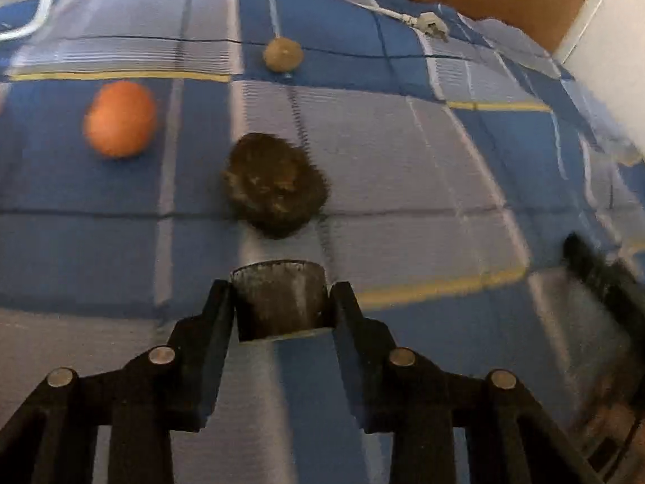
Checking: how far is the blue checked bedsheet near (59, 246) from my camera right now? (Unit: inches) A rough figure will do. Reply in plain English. It's about 5 in away.
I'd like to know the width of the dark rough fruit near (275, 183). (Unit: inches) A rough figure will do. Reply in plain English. About 2 in, judging by the image.
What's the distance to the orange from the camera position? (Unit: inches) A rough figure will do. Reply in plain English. Depth: 6 in.
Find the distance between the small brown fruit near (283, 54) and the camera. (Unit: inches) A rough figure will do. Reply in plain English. The small brown fruit near (283, 54) sits about 9 in away.
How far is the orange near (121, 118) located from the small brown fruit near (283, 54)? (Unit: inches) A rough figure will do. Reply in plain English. My estimate is 5 in.
